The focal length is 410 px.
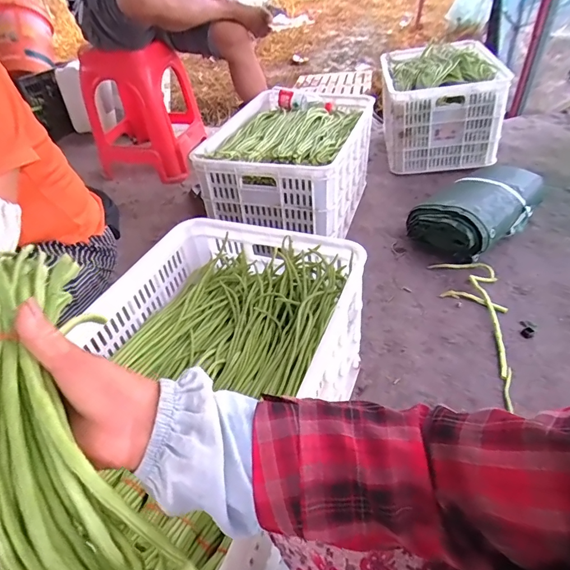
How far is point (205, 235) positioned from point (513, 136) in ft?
5.094

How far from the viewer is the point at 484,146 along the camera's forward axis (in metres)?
1.481

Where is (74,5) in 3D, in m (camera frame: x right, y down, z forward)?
(-0.674, -0.896, 1.332)

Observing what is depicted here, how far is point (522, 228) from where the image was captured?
1205mm

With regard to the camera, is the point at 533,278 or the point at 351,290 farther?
the point at 533,278

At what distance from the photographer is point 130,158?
162.8 centimetres

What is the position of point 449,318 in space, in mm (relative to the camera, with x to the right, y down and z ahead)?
(420, 84, 1023)

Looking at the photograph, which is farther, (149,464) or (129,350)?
(129,350)

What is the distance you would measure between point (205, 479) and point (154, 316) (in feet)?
1.995

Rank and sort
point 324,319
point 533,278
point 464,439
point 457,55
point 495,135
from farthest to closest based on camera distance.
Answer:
1. point 457,55
2. point 495,135
3. point 533,278
4. point 324,319
5. point 464,439

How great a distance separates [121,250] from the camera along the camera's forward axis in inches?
55.30

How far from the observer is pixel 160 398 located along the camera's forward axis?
0.947 ft

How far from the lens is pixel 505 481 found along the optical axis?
0.766ft

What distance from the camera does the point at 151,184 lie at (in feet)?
5.502

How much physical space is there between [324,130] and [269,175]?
0.992 feet

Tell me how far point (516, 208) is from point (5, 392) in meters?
1.291

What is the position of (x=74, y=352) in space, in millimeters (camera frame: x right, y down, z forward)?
(-146, 47, 284)

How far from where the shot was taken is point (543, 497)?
215 millimetres

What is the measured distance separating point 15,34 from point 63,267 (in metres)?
2.106

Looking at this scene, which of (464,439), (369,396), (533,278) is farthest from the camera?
(533,278)

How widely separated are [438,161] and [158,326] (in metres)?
1.260

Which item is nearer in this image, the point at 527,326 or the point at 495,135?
the point at 527,326

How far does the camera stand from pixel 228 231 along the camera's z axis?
866mm
